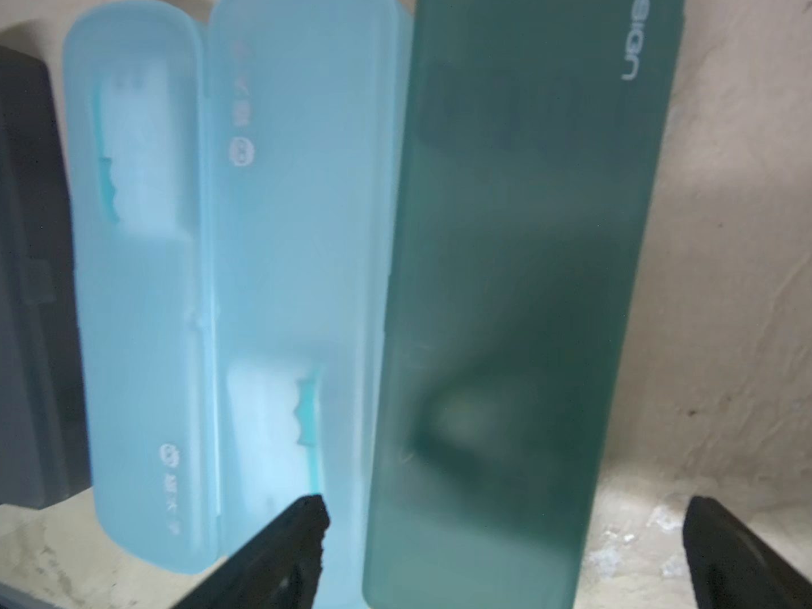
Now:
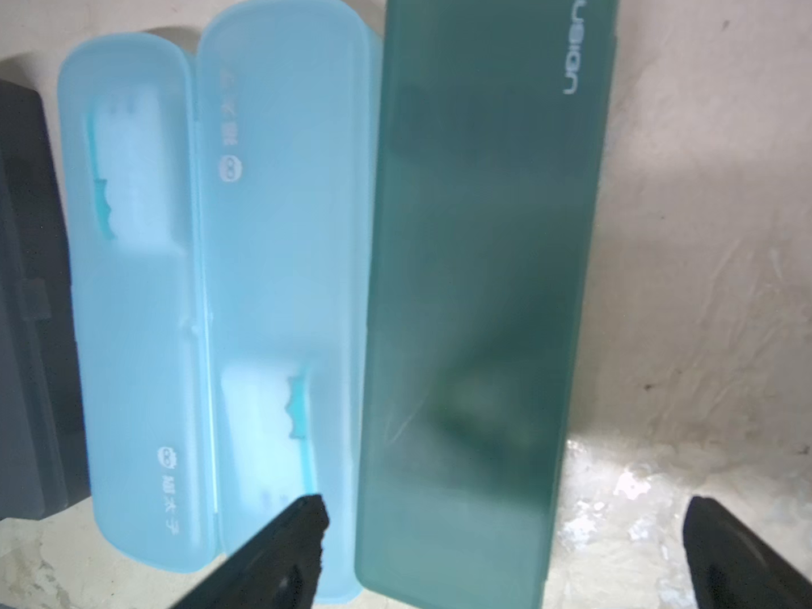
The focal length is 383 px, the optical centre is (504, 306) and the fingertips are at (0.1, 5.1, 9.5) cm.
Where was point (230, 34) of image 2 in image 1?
[245, 2]
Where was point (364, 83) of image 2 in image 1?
[391, 62]
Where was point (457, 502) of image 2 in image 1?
[477, 527]
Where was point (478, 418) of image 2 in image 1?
[498, 434]
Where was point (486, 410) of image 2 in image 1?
[508, 426]
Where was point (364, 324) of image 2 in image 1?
[381, 328]
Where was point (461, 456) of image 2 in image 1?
[478, 479]
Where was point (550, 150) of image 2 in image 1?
[601, 143]
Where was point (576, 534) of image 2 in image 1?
[601, 565]
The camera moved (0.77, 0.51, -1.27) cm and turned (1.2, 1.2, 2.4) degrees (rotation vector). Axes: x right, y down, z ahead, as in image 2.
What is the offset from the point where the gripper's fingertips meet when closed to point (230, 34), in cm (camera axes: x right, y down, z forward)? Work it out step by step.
Match in image 1: (245, 2)
Lens distortion: small
With the camera's turn undone = (245, 2) rotated by (-1.2, -1.2, -2.4) degrees = (225, 22)
Shift in y = 22 - 34 = -12 px
Pixels from centre = 22 - 306 = -284 px
Depth = (focal length * move down - pixels from centre * move ahead) / shift = (383 * 0.51 - (-284) * (-1.27)) / (-12) = (195.33 - 360.68) / (-12) = -165.35 / (-12) = 13.8 cm
Right of the camera ~ -9.9 cm
Down from the camera ~ -9.2 cm
Offset = (right, down, depth) - fingertips = (-9.9, -9.2, 13.8) - (0.1, 5.1, 9.5) = (-10.0, -14.3, 4.3) cm
If I closed now, would that point be between the fingertips? no
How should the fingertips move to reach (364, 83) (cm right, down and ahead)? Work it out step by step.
Match in image 1: (391, 62)
Lens distortion: small
With the camera's turn undone = (391, 62) rotated by (-1.2, -1.2, -2.4) degrees = (374, 77)
Shift in x = 374 - 364 = 10 px
Pixels from centre = 374 - 504 = -130 px
Depth = (focal length * move right - pixels from centre * move ahead) / shift = (383 * 0.77 - (-130) * (-1.27)) / 10 = (294.91 - 165.1) / 10 = 129.81 / 10 = 13.0 cm
Right of the camera ~ -4.8 cm
Down from the camera ~ -7.1 cm
Offset = (right, down, depth) - fingertips = (-4.8, -7.1, 13.0) - (0.1, 5.1, 9.5) = (-4.9, -12.2, 3.5) cm
If I closed now, would that point be between the fingertips? no
